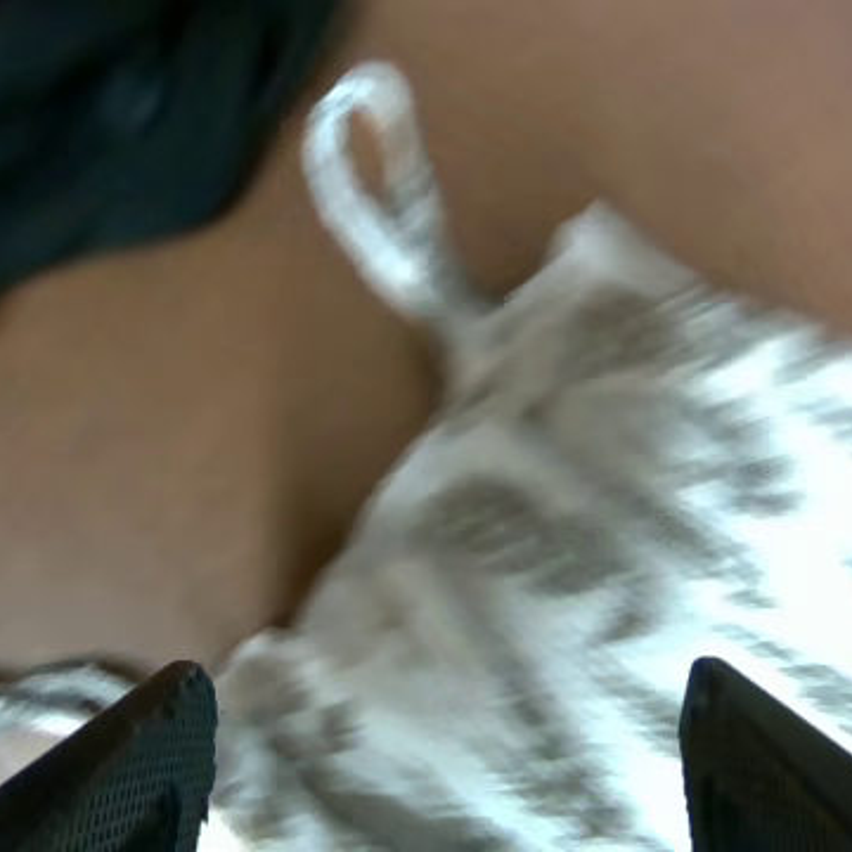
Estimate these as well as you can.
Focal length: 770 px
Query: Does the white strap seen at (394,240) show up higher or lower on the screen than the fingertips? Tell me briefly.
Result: The white strap seen at (394,240) is higher in the picture.
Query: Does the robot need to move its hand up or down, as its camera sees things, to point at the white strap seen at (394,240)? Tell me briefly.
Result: Up, in the image.
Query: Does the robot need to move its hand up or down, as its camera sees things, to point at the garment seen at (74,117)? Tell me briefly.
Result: Up, in the image.
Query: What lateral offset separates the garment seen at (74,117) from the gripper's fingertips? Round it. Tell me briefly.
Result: Should be 3 inches to the left.
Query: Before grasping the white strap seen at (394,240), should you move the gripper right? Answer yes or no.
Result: no
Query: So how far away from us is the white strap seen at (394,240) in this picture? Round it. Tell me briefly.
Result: Roughly 9 inches.
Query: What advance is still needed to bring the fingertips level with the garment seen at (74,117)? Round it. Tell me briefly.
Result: 4 inches.
